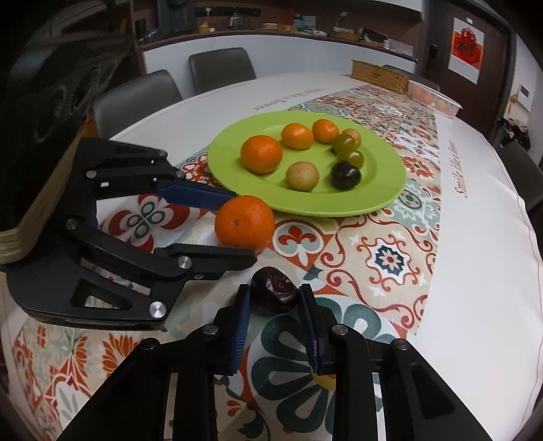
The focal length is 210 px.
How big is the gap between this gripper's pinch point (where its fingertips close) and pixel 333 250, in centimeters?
5.2

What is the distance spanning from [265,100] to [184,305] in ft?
1.40

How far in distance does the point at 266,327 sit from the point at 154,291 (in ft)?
0.22

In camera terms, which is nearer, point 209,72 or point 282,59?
point 209,72

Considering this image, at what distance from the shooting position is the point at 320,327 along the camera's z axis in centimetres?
8.2

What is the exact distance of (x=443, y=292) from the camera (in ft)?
0.40

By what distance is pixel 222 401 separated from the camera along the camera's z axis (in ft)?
0.28

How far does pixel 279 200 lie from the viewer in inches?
6.12

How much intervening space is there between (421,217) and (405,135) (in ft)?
0.76

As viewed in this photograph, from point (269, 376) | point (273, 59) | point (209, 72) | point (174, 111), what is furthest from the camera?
point (273, 59)

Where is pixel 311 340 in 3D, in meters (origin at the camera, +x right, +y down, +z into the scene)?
(0.015, 0.045, 0.079)

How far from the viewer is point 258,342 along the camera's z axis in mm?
110

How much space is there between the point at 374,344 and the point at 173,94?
954 mm

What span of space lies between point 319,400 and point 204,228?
147mm

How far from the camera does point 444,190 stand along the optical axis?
203 millimetres

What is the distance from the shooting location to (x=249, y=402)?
8.7cm

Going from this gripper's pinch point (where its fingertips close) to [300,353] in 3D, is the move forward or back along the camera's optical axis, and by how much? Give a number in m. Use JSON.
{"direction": "back", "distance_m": 0.024}

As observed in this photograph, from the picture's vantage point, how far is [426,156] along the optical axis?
0.839 feet

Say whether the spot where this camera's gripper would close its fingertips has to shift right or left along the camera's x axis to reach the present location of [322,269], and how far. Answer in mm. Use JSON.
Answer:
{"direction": "right", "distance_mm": 32}

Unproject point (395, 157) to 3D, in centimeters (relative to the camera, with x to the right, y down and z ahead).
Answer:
(14.0, -8.7, 20.1)

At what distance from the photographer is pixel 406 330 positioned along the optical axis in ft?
0.36

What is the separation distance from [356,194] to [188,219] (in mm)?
145

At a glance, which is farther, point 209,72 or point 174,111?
point 209,72

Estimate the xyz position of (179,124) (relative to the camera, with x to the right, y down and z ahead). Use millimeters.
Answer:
(-174, -199, 317)

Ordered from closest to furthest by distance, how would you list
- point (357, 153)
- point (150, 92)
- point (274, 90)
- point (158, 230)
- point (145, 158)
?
1. point (145, 158)
2. point (158, 230)
3. point (357, 153)
4. point (274, 90)
5. point (150, 92)

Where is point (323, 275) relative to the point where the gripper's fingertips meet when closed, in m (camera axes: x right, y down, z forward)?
(0.032, -0.008, 0.008)

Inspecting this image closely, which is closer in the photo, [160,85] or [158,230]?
[158,230]
